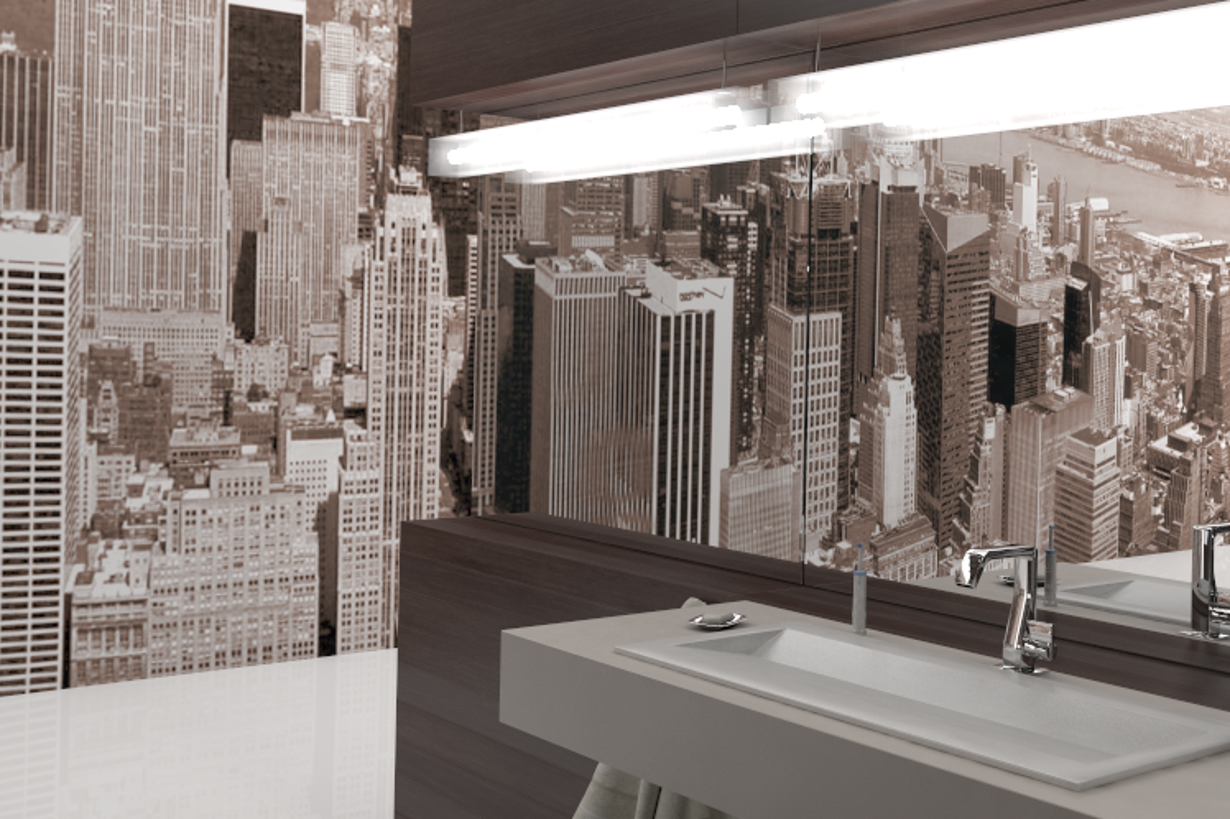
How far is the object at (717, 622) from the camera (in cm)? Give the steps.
Opposite edges: (691, 623), (744, 620)
Physical size ≈ 7.8 cm
Apparent size = √((744 - 691)² + (623 - 620)²) = 53 px
Focal length ≈ 1460 px
Distance from the camera = focal length · physical size / apparent size = 1460 · 7.8 / 53 = 214.9 cm
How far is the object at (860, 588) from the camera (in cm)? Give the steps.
Opposite edges: (858, 543), (858, 635)
Physical size ≈ 13.3 cm
Apparent size = 635 - 543 = 92 px
Distance from the camera = focal length · physical size / apparent size = 1460 · 13.3 / 92 = 211.1 cm
